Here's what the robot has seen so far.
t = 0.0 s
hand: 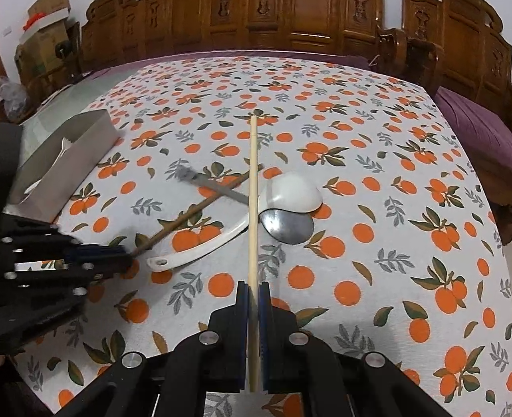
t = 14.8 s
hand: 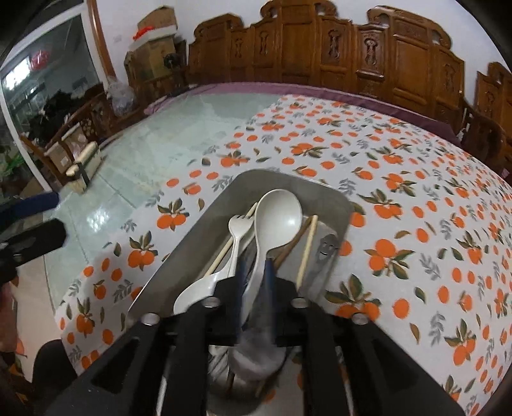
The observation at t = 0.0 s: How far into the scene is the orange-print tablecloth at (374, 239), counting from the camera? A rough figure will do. The orange-print tablecloth at (374, 239) sits about 20 centimeters away.
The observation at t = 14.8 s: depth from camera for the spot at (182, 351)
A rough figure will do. The spot at (182, 351) sits about 5 centimeters away.
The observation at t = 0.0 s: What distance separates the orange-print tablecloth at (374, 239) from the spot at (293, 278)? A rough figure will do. roughly 8 centimeters
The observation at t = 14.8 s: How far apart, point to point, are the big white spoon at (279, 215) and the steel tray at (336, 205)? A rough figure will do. My estimate is 6 centimeters.
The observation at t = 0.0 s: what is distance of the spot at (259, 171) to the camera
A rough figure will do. Depth: 27 centimeters.
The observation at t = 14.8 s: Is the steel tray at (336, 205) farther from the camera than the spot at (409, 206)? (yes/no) no
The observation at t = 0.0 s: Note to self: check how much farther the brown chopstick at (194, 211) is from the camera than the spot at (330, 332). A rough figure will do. The brown chopstick at (194, 211) sits 8 centimeters further back.
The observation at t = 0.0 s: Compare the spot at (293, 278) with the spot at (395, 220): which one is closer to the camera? Pretty sure it's the spot at (293, 278).
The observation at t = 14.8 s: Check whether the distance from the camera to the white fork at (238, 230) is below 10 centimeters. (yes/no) no
